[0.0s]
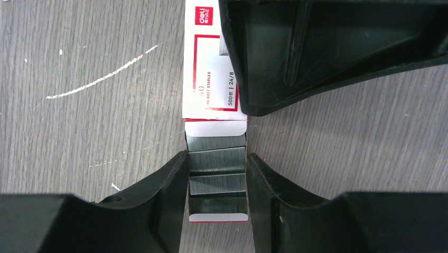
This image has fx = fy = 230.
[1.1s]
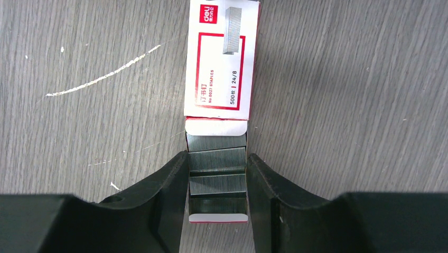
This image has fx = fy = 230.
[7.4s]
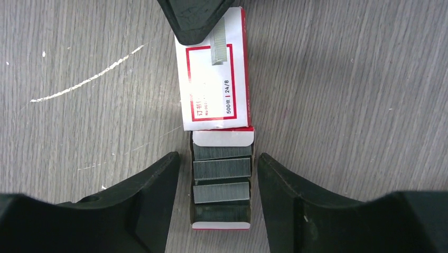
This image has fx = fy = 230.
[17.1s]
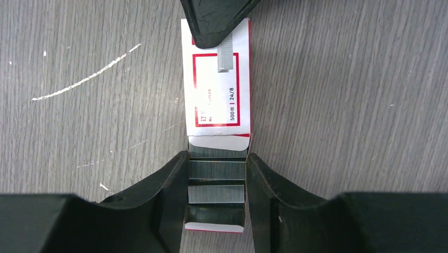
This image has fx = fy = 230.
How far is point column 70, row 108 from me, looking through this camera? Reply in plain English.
Point column 70, row 108 sits about 0.148 metres away.
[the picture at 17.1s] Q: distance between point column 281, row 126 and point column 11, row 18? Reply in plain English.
Around 0.182 metres.
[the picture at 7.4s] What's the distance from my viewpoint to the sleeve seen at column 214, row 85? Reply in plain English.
0.133 metres from the camera.
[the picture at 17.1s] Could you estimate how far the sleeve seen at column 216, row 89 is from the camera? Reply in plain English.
Somewhere near 0.133 metres.
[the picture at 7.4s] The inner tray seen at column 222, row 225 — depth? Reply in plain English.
Its depth is about 0.144 metres.
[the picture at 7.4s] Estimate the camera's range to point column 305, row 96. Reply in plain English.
It's about 0.148 metres away.
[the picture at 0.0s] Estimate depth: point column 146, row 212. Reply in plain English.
I'd say 0.060 metres.
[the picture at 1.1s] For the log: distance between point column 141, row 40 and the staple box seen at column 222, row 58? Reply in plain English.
Somewhere around 0.053 metres.
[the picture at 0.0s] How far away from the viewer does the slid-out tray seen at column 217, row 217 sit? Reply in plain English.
Close to 0.147 metres.
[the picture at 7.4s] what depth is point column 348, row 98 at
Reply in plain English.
I'd say 0.148 metres.
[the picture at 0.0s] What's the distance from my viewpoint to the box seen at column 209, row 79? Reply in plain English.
Looks like 0.132 metres.
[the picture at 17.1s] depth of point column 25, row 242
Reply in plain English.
Depth: 0.030 metres.
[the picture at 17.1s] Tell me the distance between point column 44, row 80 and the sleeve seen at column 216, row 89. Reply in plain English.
About 0.112 metres apart.
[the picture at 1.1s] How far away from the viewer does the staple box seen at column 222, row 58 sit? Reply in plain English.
The depth is 0.130 metres.
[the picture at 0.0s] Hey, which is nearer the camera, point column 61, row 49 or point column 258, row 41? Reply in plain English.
I'd say point column 258, row 41.
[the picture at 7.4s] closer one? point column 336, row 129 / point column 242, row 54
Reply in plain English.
The nearer one is point column 242, row 54.
